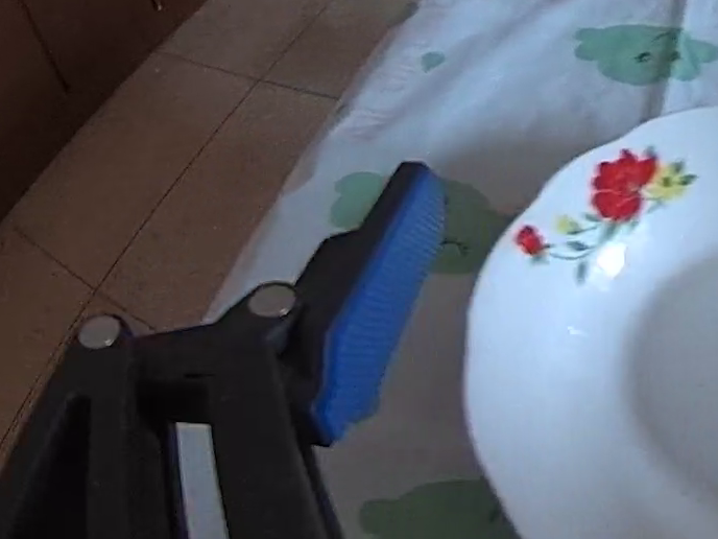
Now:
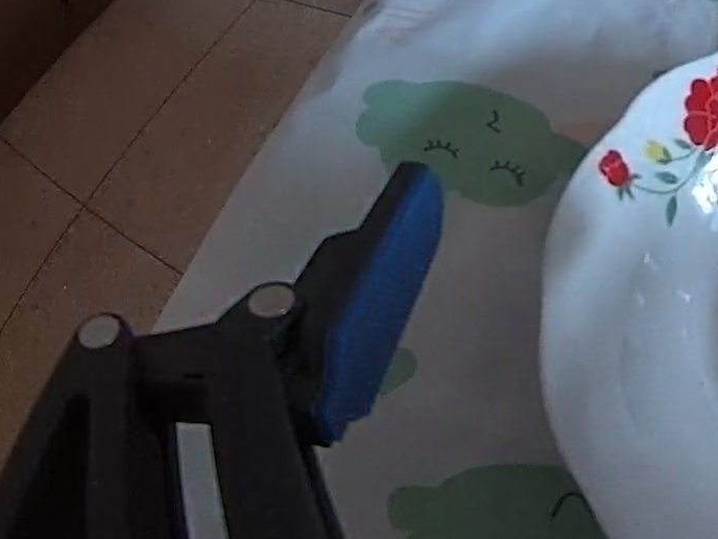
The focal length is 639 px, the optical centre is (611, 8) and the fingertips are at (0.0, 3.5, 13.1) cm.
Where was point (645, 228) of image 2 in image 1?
[558, 289]
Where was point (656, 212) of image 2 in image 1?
[568, 275]
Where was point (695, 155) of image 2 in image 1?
[603, 226]
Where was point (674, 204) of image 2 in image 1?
[584, 268]
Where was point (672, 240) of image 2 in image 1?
[582, 299]
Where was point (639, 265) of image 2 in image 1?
[552, 320]
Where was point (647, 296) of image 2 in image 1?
[560, 345]
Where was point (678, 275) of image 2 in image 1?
[589, 327]
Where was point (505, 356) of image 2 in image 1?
[446, 395]
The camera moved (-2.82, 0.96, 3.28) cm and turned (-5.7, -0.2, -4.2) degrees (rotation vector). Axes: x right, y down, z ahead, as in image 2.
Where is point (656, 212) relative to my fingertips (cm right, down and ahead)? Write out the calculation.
Match in image 1: (568, 275)
Lens distortion: noticeable, but triangulation still works here
Without the rotation = (568, 275) rotated by (5.7, 0.2, 4.2) degrees = (555, 199)
Shift in x = 555 − 656 = -101 px
Pixels from centre = 555 − 611 = -56 px
Depth = (focal length × move right − pixels from centre × move ahead) ÷ shift = (639 × (-2.82) − (-56) × 3.28) ÷ (-101) = (-1801.98 − (-183.68)) ÷ (-101) = -1618.3 ÷ (-101) = 16.0 cm
Right of the camera ≈ 1.2 cm
Down from the camera ≈ 5.3 cm
From the fingertips = (right, down, depth) − fingertips = (1.2, 5.3, 16.0) − (0.0, 3.5, 13.1) = (1.2, 1.8, 2.9) cm
Between the fingers? no
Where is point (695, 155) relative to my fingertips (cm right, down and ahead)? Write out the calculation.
Match in image 1: (603, 226)
Lens distortion: small
Without the rotation = (603, 226) rotated by (5.7, 0.2, 4.2) degrees = (592, 156)
Shift in x = 592 − 695 = -103 px
Pixels from centre = 592 − 611 = -19 px
Depth = (focal length × move right − pixels from centre × move ahead) ÷ shift = (639 × (-2.82) − (-19) × 3.28) ÷ (-103) = (-1801.98 − (-62.32)) ÷ (-103) = -1739.66 ÷ (-103) = 16.9 cm
Right of the camera = (x − centre x) × depth ÷ focal length = (695 − 611) × 16.9 ÷ 639 = 2.2 cm
Down from the camera = (y − centre y) × depth ÷ focal length = (155 − 8) × 16.9 ÷ 639 = 3.9 cm
From the fingertips = (right, down, depth) − fingertips = (2.2, 3.9, 16.9) − (0.0, 3.5, 13.1) = (2.2, 0.4, 3.8) cm
Between the fingers? no
